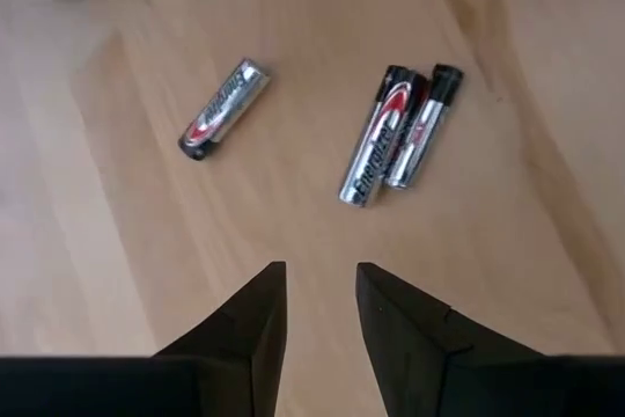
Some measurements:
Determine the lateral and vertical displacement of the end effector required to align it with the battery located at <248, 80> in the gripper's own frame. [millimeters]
left: 30 mm / up: 54 mm
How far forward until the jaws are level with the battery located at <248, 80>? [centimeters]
approx. 6.8 cm
